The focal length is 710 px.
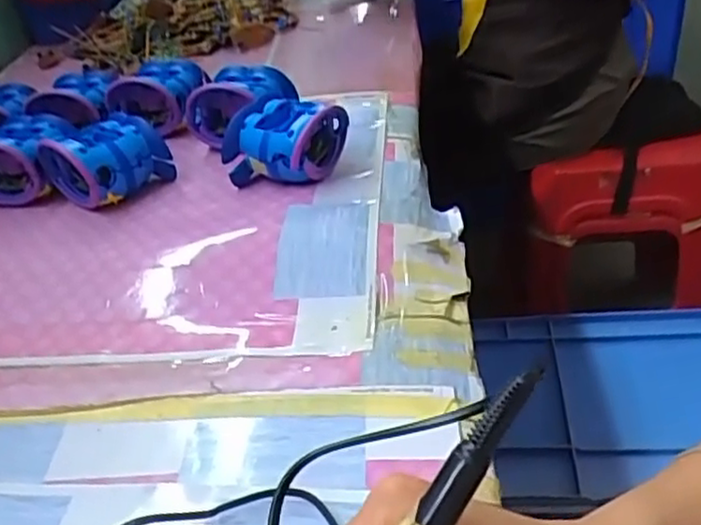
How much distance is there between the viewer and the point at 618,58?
1.077 metres

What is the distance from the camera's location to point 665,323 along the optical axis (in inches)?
37.26

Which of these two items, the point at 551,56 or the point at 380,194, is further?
the point at 551,56

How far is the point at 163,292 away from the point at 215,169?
0.173 metres

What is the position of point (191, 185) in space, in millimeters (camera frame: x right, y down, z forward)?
(-146, -71, 650)

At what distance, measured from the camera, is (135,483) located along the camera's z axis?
406 millimetres

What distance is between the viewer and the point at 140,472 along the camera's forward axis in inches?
16.25

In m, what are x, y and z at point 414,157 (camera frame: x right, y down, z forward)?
(0.061, -0.099, 0.667)

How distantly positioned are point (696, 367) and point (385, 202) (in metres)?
0.553

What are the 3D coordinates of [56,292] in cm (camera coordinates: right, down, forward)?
(-22.8, 2.3, 55.0)

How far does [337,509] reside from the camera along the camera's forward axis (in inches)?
14.86

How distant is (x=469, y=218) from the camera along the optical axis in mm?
1326

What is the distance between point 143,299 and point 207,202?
12.8cm

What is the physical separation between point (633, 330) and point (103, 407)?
0.732 meters

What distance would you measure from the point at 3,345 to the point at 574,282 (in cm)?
131.6

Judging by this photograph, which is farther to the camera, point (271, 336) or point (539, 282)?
point (539, 282)

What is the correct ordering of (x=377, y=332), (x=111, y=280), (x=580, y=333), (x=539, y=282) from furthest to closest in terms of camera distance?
(x=539, y=282)
(x=580, y=333)
(x=111, y=280)
(x=377, y=332)

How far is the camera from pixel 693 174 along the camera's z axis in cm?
111.5

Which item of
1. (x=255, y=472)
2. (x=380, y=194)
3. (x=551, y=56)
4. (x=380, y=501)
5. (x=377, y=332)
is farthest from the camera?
(x=551, y=56)

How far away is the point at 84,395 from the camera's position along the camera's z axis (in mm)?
472

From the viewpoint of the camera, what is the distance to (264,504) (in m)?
0.378

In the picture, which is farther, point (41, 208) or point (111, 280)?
point (41, 208)

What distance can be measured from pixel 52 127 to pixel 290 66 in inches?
18.15
